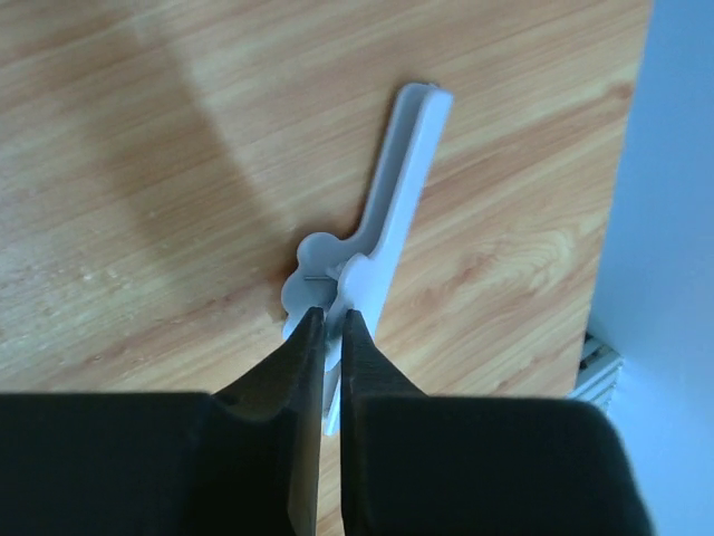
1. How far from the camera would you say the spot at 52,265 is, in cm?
12 cm
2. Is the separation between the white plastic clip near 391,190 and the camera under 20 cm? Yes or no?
yes
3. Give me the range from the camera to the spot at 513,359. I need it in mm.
276 mm
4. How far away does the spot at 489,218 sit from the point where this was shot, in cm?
19 cm
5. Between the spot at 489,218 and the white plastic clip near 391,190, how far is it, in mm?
65 mm
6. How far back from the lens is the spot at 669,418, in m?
0.37 m
